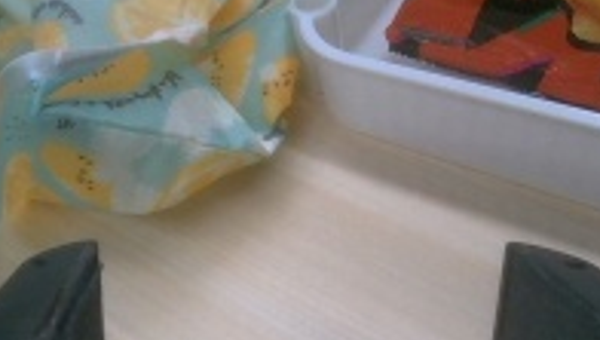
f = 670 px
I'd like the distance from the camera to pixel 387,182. 23.0 cm
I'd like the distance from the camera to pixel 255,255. 21.7 cm
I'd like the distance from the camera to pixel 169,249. 22.4 cm
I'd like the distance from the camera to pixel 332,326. 19.7 cm
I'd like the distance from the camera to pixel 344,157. 23.9 cm
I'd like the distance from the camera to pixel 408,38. 24.7 cm
